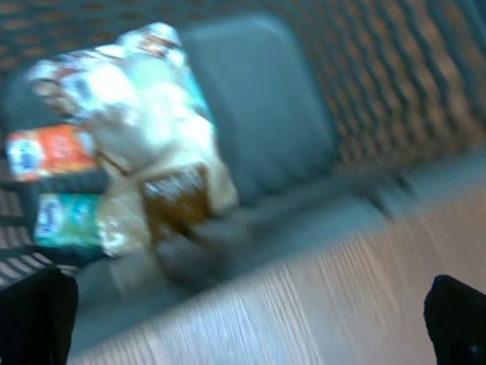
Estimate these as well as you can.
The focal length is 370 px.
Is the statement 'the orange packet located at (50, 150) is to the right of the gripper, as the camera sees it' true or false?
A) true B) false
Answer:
B
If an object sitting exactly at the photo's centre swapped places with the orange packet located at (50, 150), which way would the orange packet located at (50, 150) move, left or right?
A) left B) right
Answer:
B
